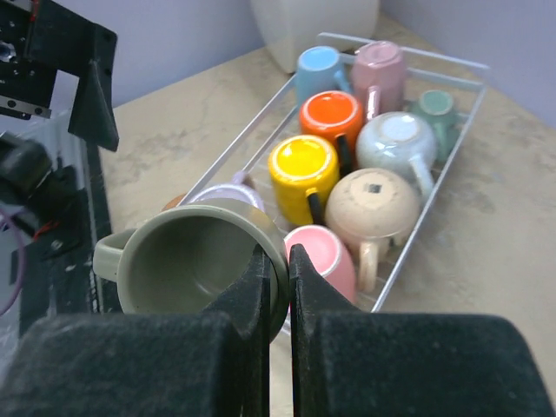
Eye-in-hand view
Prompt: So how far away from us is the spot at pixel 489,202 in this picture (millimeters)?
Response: 477mm.

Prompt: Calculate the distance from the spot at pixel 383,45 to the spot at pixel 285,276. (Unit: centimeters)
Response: 43.8cm.

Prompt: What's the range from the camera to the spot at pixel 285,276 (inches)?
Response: 4.9in.

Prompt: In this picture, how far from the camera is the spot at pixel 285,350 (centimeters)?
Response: 41.1cm.

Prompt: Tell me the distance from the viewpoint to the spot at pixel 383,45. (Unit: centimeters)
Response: 45.8cm.

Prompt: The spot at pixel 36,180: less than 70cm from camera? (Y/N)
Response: Y.

